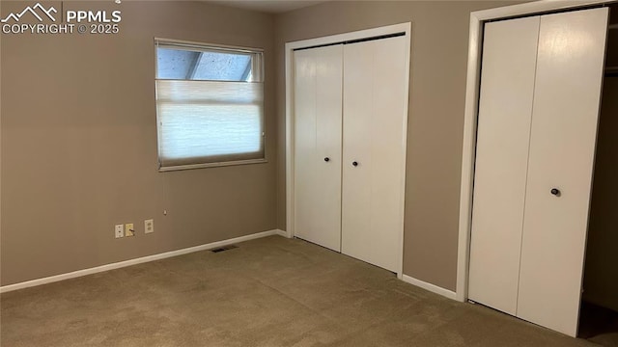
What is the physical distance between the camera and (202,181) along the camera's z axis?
427 cm

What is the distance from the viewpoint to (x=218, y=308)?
10.1ft

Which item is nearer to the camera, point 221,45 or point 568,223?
point 568,223

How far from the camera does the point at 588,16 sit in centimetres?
247

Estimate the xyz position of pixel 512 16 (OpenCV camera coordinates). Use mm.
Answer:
(1267, -978, 2795)

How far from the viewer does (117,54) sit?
3.64 meters

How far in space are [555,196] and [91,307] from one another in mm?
3105

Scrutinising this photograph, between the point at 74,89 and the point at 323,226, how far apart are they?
2468 mm

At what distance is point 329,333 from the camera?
2.76 meters

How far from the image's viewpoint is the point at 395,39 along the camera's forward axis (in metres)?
3.49

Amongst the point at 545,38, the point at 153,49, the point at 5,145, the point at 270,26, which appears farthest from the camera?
the point at 270,26

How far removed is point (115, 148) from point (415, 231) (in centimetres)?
253

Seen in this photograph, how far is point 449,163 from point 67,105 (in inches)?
114

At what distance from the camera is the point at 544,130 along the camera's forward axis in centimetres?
271

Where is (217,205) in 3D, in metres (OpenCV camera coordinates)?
(-0.90, 0.32, 4.41)

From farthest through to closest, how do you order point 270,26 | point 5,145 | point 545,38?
1. point 270,26
2. point 5,145
3. point 545,38

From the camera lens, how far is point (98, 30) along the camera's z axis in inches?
139

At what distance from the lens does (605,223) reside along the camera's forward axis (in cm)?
313

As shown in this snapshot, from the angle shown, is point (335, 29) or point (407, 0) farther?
point (335, 29)

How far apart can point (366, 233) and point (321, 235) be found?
2.07 feet

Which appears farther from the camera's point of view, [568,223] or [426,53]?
[426,53]

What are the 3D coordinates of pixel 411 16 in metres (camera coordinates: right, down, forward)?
(0.77, -1.17, 3.34)

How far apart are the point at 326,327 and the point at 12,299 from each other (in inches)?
89.3
